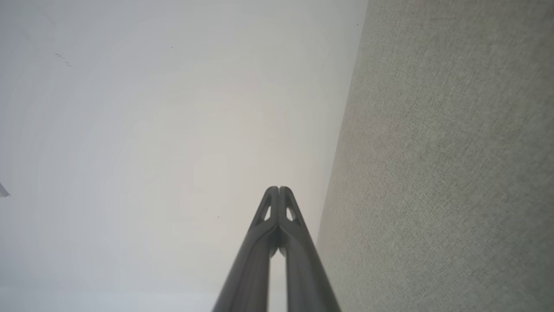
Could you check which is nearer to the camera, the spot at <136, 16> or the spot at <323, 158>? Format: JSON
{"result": "spot at <136, 16>"}

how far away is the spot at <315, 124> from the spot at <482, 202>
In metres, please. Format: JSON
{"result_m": 0.471}

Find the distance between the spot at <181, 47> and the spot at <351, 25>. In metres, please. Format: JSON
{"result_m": 0.375}

